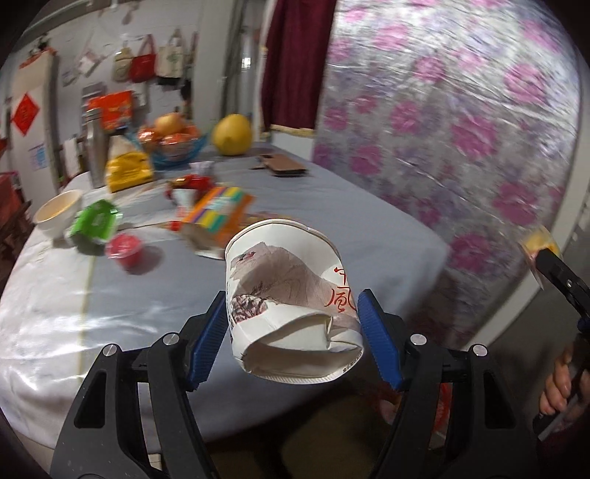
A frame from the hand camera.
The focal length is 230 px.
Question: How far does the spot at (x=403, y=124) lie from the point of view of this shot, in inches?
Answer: about 20.4 in

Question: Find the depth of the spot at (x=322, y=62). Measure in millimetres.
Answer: about 664 mm

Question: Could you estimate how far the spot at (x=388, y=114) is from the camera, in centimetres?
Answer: about 54.7 cm

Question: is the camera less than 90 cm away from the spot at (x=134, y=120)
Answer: nope

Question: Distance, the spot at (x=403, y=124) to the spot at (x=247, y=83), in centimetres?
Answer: about 133.6 cm

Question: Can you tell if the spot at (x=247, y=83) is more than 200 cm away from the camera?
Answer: nope

